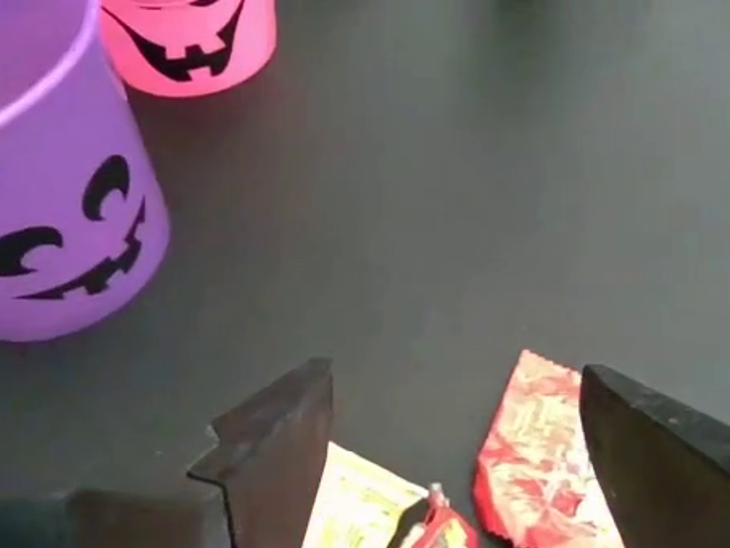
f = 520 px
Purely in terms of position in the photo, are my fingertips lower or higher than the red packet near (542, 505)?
Higher.
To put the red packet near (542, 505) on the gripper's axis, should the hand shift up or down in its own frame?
Down.
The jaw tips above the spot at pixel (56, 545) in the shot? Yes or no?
Yes.
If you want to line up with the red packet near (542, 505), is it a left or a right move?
Right.
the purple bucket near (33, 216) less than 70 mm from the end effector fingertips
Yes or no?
No.
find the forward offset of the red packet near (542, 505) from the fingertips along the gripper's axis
0.06 m.
